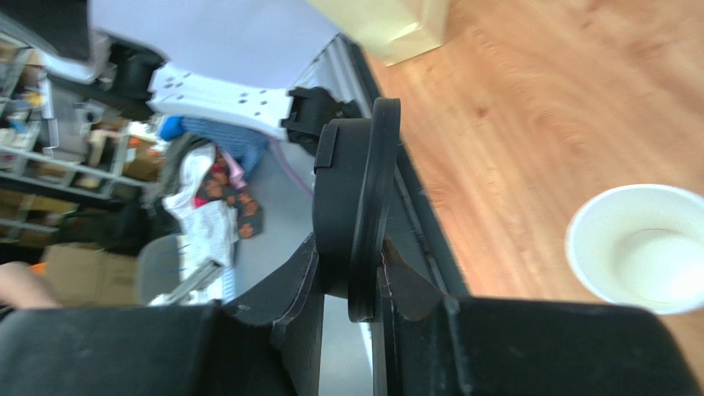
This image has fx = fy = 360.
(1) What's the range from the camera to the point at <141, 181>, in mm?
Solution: about 3849 mm
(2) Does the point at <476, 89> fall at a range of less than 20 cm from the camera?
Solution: no
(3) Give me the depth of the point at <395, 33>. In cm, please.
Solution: about 53.8 cm
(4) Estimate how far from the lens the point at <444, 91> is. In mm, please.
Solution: about 519 mm
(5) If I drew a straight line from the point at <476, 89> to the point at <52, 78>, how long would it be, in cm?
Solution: about 56.1 cm
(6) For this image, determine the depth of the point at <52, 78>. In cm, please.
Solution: about 45.9 cm
